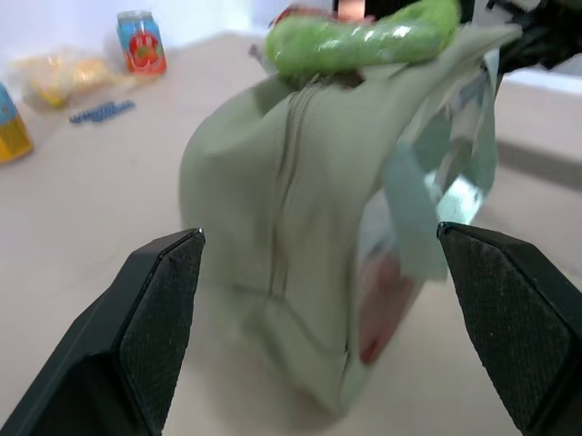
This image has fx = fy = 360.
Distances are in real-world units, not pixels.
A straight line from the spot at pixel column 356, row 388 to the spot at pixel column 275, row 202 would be 117 mm long.
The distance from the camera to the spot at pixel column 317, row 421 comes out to 183 mm.
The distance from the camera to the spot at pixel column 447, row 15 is 149 mm.
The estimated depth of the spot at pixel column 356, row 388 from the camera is 186 mm.
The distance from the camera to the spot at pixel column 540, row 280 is 67 mm.
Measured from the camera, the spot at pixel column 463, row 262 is 91 mm away.
